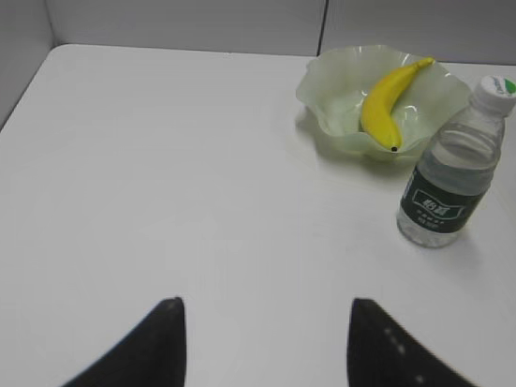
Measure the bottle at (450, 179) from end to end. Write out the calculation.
Real size: about 17.1 cm
Endpoints: (418, 244), (502, 77)
Apparent size = sqrt((502 - 418)^2 + (244 - 77)^2) = 187 px
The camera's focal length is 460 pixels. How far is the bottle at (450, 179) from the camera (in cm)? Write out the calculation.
Depth = focal length * real size / apparent size = 460 * 17.1 / 187 = 42.1 cm
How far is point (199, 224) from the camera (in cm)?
46.3
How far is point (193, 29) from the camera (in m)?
0.67
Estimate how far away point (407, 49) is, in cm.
70.3
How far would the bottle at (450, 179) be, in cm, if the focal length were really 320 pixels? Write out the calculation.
Depth = focal length * real size / apparent size = 320 * 17.1 / 187 = 29.3 cm
